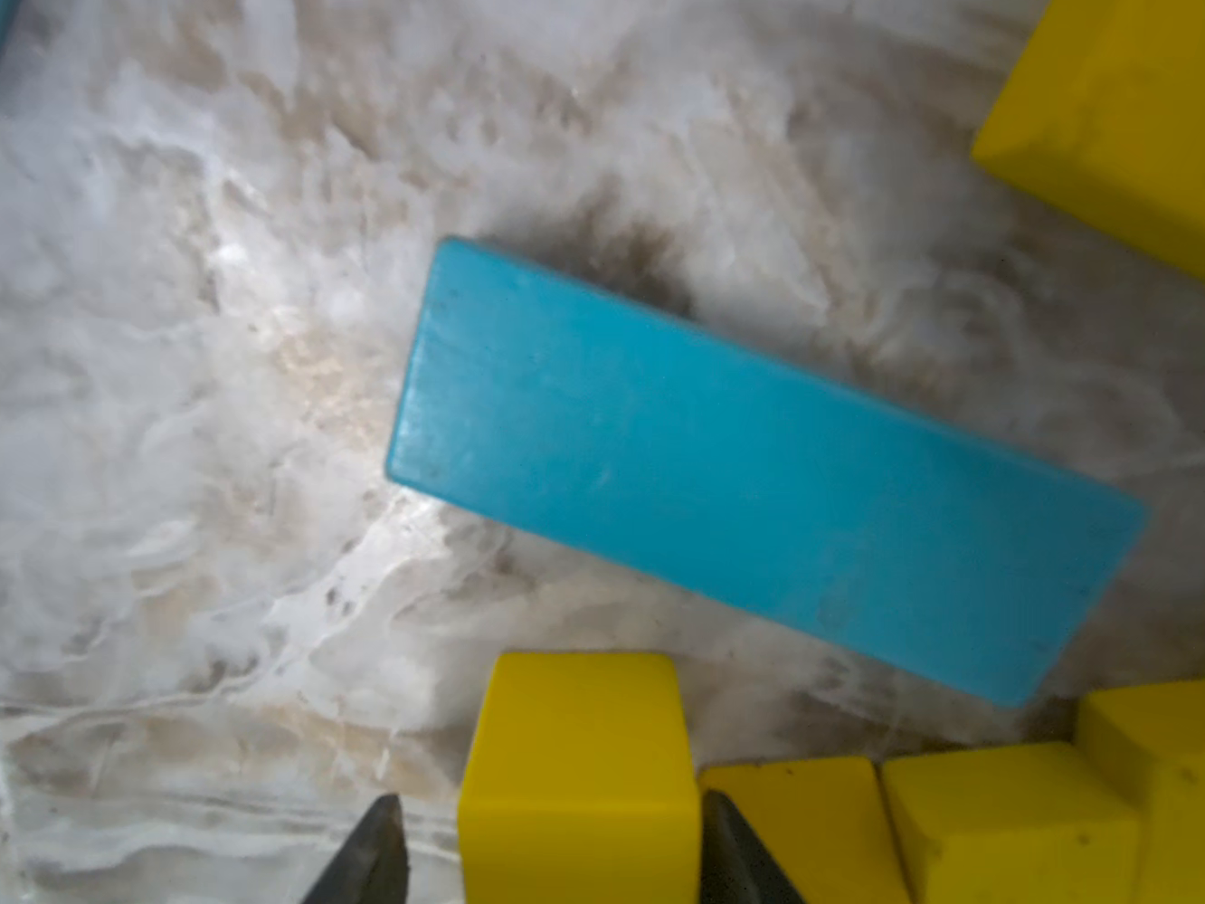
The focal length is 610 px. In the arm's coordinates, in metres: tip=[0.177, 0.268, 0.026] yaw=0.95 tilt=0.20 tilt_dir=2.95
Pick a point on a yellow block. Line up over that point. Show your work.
Yellow block: pixel (580, 832)
Spot straight below the gripper: (556, 828)
Error right in the picture ≈ 0.003 m
Error up in the picture ≈ 0.016 m
Picture right, in the arm's axes = (cos(yaw), sin(yaw)) = (cos(0.95), sin(0.95)) = (0.582, 0.813)
Picture up, in the arm's axes = (-sin(yaw), cos(yaw)) = (-0.813, 0.582)
Move = error right * picture right + error up * picture up = 0.003 * (0.582, 0.813) + 0.016 * (-0.813, 0.582) = (-0.011, 0.012) m
Target = tip + move = (0.177, 0.268) + (-0.011, 0.012) = (0.166, 0.280) m
Length of the move = sqrt((-0.011)^2 + 0.012^2) = 0.016 m
Lined up already (within 0.02 m)? 0.016 < 0.02, so yes
